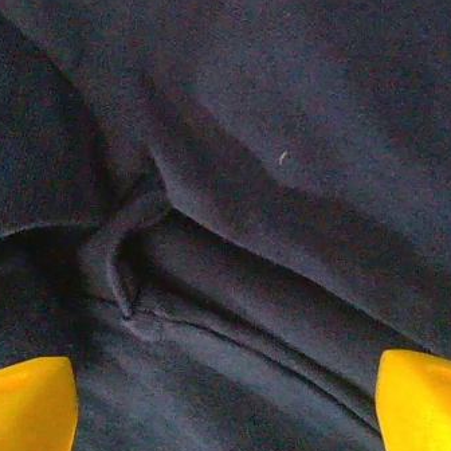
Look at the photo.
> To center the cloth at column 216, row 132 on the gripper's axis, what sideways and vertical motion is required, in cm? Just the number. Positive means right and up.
(-0.2, 3.0)
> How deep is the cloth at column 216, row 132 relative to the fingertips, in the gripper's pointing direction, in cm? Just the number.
4.5
